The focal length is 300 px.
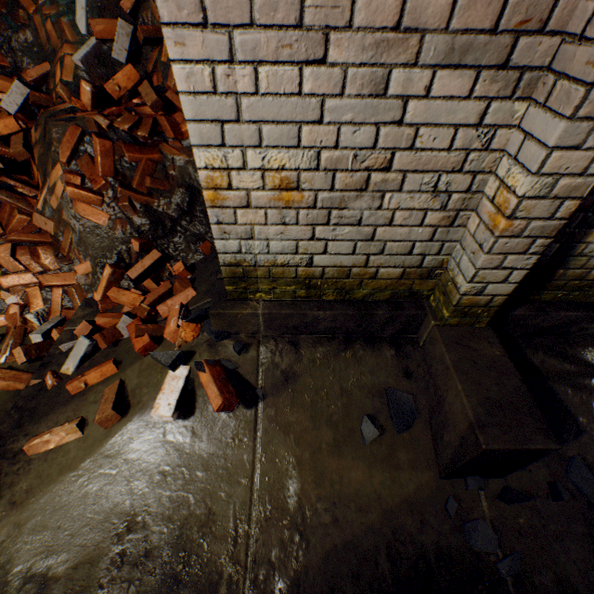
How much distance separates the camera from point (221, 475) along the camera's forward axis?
168 cm

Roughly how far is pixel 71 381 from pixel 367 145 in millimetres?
2326

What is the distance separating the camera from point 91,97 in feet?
8.93

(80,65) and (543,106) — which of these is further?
(80,65)

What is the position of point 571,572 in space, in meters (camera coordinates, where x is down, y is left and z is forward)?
(1.35, -1.35, 1.46)

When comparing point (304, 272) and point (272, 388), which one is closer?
point (304, 272)

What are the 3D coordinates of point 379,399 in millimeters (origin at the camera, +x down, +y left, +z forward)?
(644, -516, 1864)

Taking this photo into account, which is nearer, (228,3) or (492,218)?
(228,3)

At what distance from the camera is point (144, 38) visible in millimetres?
2537

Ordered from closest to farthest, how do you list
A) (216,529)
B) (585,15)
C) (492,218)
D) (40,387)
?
(585,15), (492,218), (216,529), (40,387)

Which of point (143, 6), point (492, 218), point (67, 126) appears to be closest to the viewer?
point (492, 218)

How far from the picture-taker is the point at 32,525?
5.04 ft

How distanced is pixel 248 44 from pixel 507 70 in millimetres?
902

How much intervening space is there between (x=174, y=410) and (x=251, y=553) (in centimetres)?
82

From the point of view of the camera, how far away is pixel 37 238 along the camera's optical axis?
2.63 metres

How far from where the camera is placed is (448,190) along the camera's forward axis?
4.50ft

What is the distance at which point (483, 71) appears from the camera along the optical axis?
3.43ft

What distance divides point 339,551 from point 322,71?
2123 millimetres

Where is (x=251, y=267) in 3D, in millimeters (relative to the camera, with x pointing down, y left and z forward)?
(-168, 259, 1706)

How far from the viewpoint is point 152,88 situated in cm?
261

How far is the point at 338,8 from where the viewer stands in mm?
925

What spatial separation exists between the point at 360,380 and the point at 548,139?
4.78 ft

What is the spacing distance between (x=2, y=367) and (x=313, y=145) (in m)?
2.87
